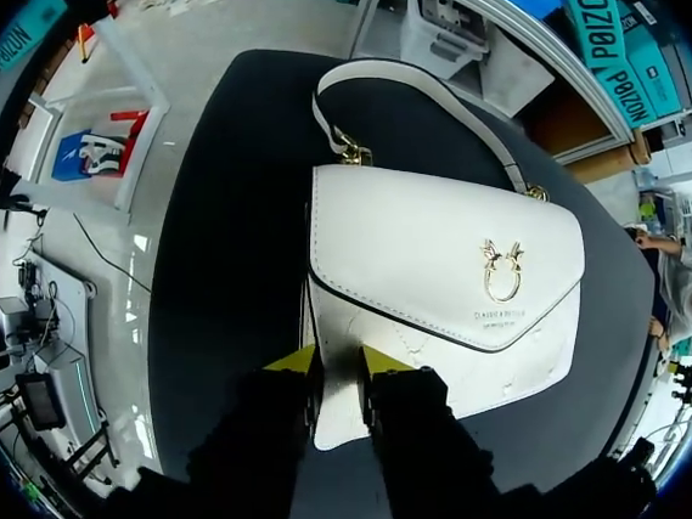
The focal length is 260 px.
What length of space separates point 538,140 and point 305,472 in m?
1.501

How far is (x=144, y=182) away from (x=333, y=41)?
0.967 metres

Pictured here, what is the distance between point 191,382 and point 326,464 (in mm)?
115

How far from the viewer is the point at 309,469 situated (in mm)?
145

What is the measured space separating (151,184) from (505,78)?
59.99 inches

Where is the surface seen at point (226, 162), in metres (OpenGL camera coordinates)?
(-0.074, 0.060, -0.139)

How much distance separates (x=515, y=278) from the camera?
5.18 inches

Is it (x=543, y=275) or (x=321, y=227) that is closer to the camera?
(x=321, y=227)

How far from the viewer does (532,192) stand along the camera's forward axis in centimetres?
17.4

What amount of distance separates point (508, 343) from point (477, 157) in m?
0.138

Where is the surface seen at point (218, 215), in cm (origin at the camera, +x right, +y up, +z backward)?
(-7.5, 2.6, -13.8)

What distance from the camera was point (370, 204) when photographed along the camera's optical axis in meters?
0.116

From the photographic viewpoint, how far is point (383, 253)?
0.117 meters

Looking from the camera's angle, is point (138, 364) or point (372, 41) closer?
point (138, 364)

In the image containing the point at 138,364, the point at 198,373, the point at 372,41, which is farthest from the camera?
the point at 372,41

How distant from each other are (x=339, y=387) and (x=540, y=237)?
15.5cm

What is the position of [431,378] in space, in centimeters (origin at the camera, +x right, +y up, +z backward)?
(3.1, -4.3, -8.2)

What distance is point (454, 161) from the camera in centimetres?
16.7

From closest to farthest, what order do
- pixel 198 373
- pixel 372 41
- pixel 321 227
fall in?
pixel 321 227, pixel 198 373, pixel 372 41

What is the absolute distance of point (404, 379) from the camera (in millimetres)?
83

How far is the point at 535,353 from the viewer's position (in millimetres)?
144

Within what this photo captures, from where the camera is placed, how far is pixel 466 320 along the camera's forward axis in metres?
0.125

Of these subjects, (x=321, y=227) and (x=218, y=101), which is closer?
(x=321, y=227)
